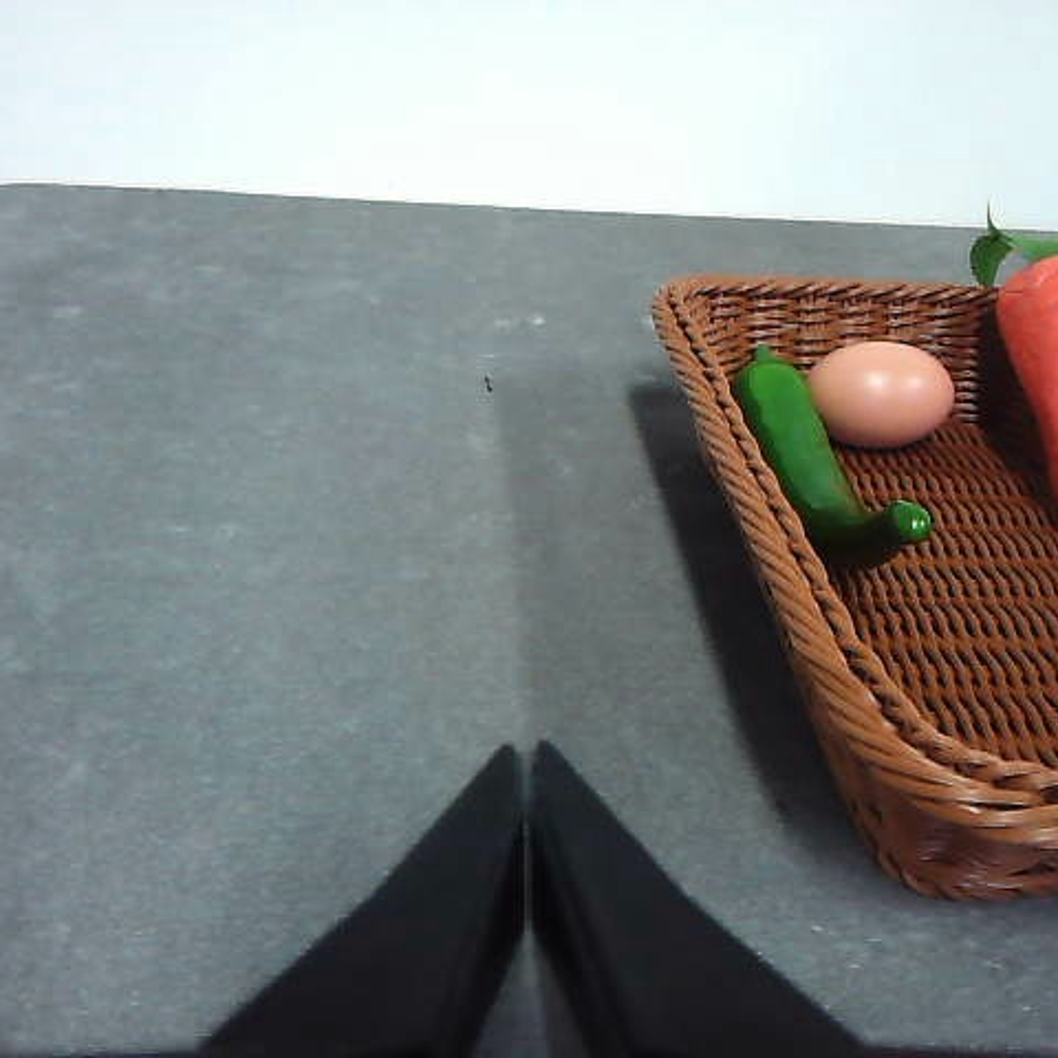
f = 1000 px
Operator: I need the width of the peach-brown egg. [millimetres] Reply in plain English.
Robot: Something like 56 millimeters.
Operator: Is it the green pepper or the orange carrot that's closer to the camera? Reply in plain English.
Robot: It looks like the green pepper is nearer.
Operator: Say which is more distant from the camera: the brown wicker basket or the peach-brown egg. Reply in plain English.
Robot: Looks like the peach-brown egg.
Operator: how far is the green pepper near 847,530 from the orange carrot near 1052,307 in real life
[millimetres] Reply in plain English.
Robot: Around 161 millimeters, point to point.
